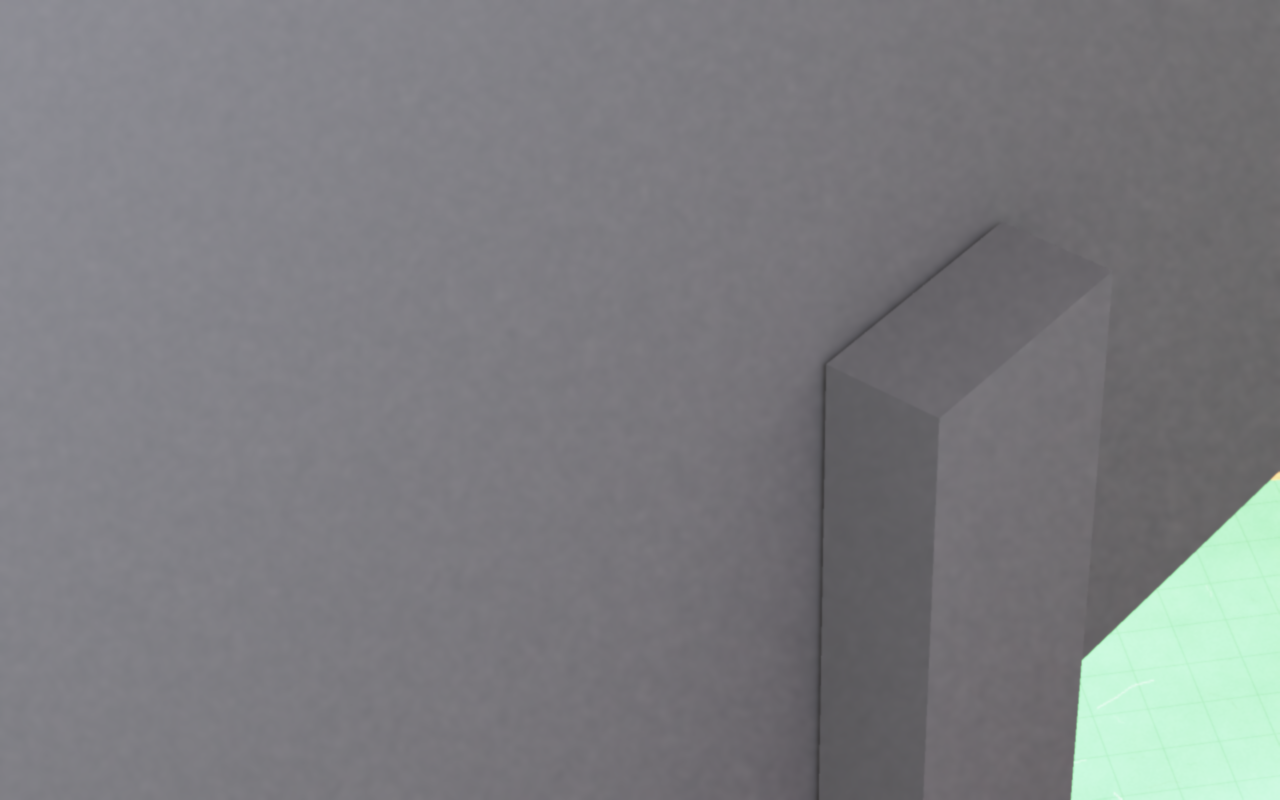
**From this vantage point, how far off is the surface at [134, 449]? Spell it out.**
Fifty centimetres.

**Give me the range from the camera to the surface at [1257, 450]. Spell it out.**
Eighty-three centimetres.

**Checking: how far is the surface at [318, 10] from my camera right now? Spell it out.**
Fifty centimetres.

